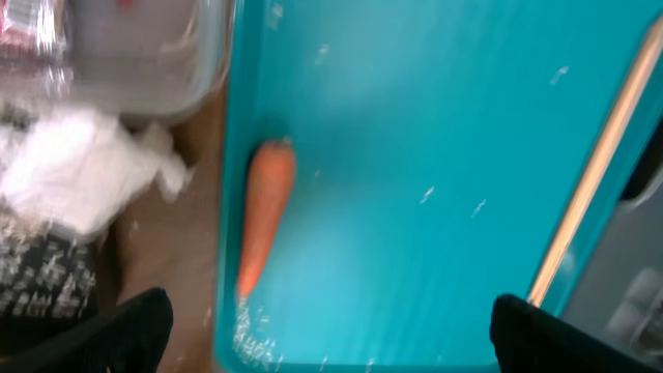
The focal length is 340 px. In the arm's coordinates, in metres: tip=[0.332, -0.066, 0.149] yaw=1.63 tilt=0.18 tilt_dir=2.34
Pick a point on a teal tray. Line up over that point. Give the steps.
Teal tray: at (438, 98)
Spot straight below the gripper: (301, 162)
Gap right in the image ≈ 0.096 m
Gap up in the image ≈ 0.044 m
Image right, in the arm's axes = (cos(yaw), sin(yaw)) = (cos(1.63), sin(1.63)) = (-0.059, 0.998)
Image up, in the arm's axes = (-sin(yaw), cos(yaw)) = (-0.998, -0.059)
Move = gap right × image right + gap up × image up = 0.096 × (-0.059, 0.998) + 0.044 × (-0.998, -0.059) = (-0.050, 0.093) m
New position = tip + move = (0.332, -0.066) + (-0.050, 0.093) = (0.282, 0.027) m
Distance to move = √((-0.050)² + 0.093²) = 0.106 m
Lined up before moving (within 0.02 m)? 0.106 ≥ 0.02, so no
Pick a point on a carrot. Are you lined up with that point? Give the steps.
Carrot: at (270, 181)
Spot straight below the gripper: (301, 162)
Gap right in the image ≈ -0.020 m
Gap up in the image ≈ -0.004 m
Image right, in the arm's axes = (cos(yaw), sin(yaw)) = (cos(1.63), sin(1.63)) = (-0.059, 0.998)
Image up, in the arm's axes = (-sin(yaw), cos(yaw)) = (-0.998, -0.059)
Move = gap right × image right + gap up × image up = -0.020 × (-0.059, 0.998) + (-0.004) × (-0.998, -0.059) = (0.005, -0.020) m
New position = tip + move = (0.332, -0.066) + (0.005, -0.020) = (0.337, -0.086) m
Distance to move = √(0.005² + (-0.020)²) = 0.021 m
Lined up (within 0.02 m)? 0.021 ≥ 0.02, so no
